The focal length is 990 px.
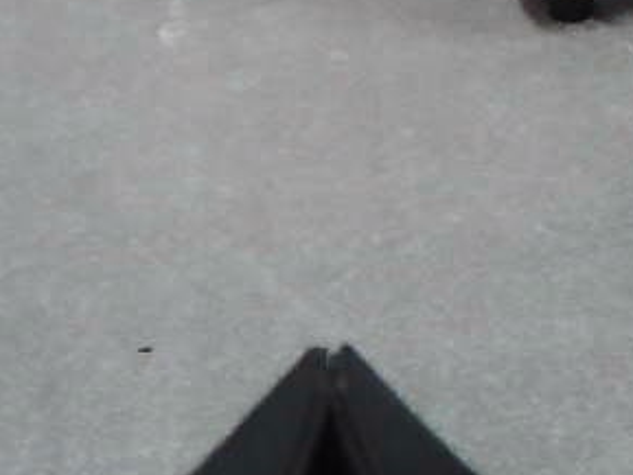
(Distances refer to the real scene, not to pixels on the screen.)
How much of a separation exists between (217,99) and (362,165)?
74mm

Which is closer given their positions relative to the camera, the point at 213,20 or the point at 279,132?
the point at 279,132

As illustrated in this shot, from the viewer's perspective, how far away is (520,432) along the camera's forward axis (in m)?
0.25

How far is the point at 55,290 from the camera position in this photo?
12.15 inches

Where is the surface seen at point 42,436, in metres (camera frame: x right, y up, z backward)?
(-0.072, -0.052, -0.265)

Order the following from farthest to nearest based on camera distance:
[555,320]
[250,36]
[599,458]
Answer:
[250,36] → [555,320] → [599,458]

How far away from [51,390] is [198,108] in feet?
0.46

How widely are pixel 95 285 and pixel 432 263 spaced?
103mm

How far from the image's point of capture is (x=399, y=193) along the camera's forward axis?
0.33m

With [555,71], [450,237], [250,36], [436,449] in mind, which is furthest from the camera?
[250,36]

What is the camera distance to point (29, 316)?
11.86 inches

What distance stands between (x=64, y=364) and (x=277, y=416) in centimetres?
18.8

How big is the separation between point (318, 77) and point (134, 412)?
16.8 centimetres

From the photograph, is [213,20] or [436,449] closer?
[436,449]

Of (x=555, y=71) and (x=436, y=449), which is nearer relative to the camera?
(x=436, y=449)

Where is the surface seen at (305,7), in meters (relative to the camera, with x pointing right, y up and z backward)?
(-0.005, 0.101, -0.432)

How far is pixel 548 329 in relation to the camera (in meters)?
0.27

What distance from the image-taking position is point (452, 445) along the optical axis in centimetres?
24.9

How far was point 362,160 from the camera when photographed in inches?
13.49

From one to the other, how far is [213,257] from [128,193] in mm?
49

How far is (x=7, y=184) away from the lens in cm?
35.3

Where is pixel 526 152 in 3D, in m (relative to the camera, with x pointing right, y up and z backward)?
(0.072, 0.029, -0.336)

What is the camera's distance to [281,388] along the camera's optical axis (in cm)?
11.7
